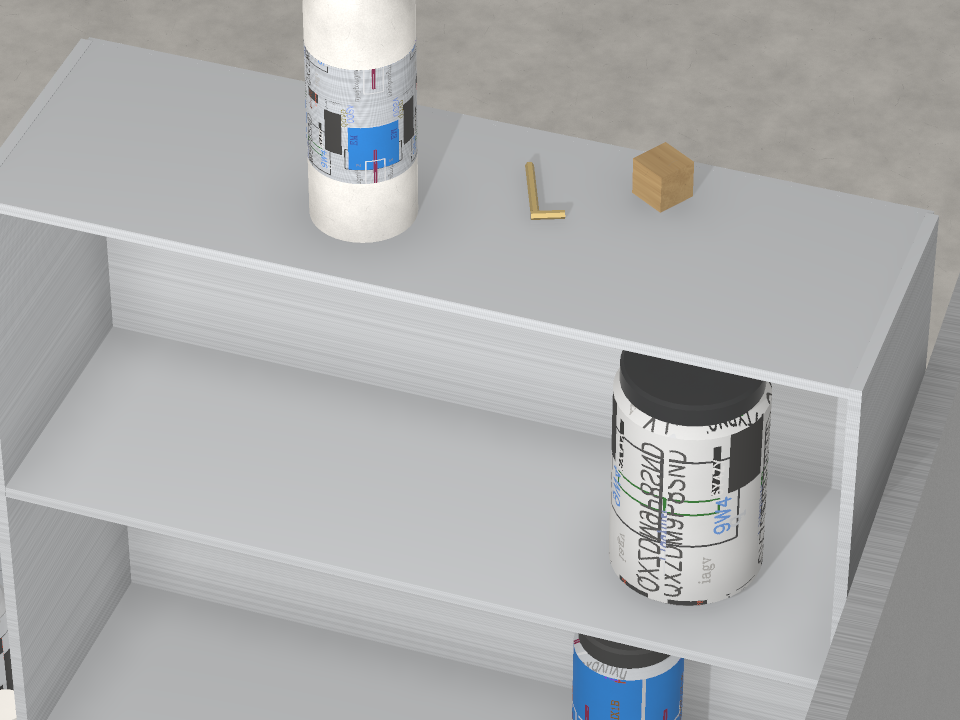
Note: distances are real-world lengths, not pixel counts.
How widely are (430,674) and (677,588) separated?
0.32 m

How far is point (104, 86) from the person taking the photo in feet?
7.83

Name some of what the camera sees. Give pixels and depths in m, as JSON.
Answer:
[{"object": "jar", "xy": [687, 479], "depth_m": 2.291}]

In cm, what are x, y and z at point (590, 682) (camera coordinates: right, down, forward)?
(6.6, 19.3, 249.1)

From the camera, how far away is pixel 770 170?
4894 millimetres

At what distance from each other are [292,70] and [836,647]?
295.9 centimetres

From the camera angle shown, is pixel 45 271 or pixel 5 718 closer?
pixel 45 271

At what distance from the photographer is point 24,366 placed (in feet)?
7.96

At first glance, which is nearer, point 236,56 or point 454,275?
point 454,275

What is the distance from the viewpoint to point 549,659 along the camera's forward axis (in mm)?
2602

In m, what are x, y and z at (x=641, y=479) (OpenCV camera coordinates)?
(0.089, 0.066, 2.304)

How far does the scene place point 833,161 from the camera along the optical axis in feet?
16.10

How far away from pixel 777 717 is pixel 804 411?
0.25 meters

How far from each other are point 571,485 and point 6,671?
556mm

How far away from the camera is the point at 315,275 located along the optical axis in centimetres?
225.4

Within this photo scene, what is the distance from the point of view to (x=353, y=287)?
88.57 inches

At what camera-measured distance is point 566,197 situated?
2.30m

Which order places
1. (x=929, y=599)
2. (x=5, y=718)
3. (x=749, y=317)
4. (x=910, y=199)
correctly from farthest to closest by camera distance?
(x=910, y=199), (x=5, y=718), (x=929, y=599), (x=749, y=317)
